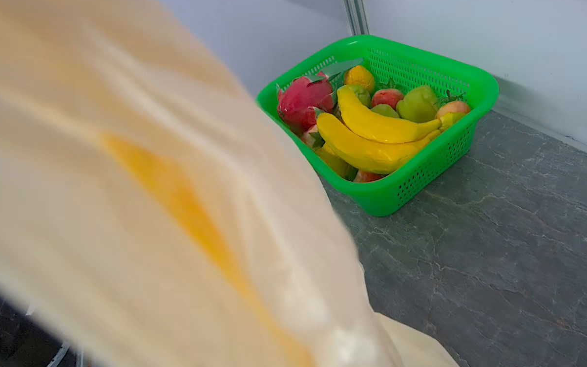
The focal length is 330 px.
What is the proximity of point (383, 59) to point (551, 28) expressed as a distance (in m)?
0.27

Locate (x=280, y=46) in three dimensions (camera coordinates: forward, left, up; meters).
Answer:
(0.759, 0.025, 0.289)

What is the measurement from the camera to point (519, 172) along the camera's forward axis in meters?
0.41

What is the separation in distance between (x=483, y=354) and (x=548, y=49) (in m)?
0.38

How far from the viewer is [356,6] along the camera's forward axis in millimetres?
763

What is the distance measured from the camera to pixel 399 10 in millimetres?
650

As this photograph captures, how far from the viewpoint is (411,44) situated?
66.4 centimetres

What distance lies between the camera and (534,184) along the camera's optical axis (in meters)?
0.39

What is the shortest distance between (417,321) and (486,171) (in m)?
0.23

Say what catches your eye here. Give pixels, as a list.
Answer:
- basket [394, 194]

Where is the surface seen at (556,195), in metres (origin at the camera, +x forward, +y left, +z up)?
(0.372, -0.330, -0.014)

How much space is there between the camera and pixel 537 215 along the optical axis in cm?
36.6

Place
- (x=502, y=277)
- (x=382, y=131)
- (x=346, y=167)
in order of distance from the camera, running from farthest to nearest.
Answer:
(x=346, y=167)
(x=382, y=131)
(x=502, y=277)

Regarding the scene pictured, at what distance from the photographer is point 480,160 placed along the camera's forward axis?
45.4 centimetres

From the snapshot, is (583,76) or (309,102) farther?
(309,102)

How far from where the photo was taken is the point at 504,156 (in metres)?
0.44

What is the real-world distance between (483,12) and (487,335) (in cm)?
43.4

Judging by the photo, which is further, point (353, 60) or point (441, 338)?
point (353, 60)
